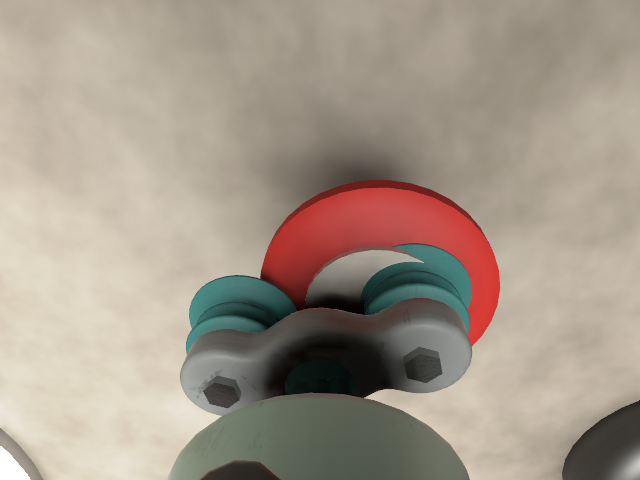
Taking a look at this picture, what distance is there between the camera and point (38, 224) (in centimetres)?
22.0

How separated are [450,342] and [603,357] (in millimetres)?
213

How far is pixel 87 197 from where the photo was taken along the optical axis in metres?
0.213

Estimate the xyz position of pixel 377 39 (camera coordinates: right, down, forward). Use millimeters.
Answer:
(23, -81, 181)

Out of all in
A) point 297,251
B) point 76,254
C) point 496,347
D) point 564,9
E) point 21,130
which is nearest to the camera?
point 297,251

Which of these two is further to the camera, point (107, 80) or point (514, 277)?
point (514, 277)

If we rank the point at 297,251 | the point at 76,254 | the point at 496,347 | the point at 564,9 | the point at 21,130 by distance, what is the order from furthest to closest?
the point at 496,347 > the point at 76,254 > the point at 21,130 > the point at 564,9 > the point at 297,251

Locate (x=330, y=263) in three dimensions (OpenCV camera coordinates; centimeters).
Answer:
(0.3, 0.6, 11.6)

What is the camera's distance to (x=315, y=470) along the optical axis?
0.055 m

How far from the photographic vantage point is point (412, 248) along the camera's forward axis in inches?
4.47

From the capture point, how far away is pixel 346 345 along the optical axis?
0.100m

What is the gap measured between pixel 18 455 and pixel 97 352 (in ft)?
0.357

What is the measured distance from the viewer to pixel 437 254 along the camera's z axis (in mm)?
114

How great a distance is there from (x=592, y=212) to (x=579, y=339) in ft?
0.259

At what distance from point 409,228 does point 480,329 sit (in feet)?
0.132

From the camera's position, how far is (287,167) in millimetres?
206

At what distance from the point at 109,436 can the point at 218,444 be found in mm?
277

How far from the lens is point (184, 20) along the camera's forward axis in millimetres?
178

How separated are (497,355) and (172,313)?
18.5 centimetres

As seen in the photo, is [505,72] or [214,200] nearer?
[505,72]

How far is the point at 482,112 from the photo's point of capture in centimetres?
19.3

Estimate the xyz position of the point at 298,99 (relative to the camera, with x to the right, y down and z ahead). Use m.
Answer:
(-0.009, -0.060, 0.192)

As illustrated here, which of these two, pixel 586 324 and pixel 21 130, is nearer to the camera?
pixel 21 130
